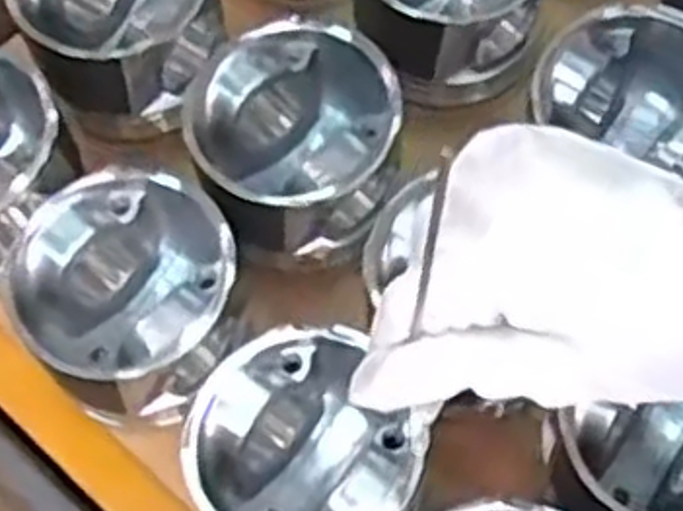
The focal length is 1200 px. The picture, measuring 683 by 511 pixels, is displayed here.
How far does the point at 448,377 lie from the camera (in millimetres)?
359

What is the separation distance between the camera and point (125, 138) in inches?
23.40

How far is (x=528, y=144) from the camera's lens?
366 millimetres

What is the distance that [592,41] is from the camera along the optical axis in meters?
0.541

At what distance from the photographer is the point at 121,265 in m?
0.528

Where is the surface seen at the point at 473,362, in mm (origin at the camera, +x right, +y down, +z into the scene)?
(40, 32, 356)

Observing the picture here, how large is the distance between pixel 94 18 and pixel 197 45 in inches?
2.26

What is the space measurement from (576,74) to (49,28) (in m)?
0.246

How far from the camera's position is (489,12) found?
0.548 m

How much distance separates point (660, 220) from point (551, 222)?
32 mm

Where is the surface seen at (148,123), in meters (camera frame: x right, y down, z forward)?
(-0.094, -0.065, 0.592)

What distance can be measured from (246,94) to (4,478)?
204 millimetres

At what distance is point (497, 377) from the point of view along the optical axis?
35.6cm

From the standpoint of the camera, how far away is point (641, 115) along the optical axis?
1.870ft

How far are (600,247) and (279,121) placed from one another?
0.250 meters

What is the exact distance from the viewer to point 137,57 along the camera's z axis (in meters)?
0.549

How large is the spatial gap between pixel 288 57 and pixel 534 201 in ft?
0.750

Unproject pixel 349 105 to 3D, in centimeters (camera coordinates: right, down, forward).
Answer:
(0.4, -7.0, 56.5)
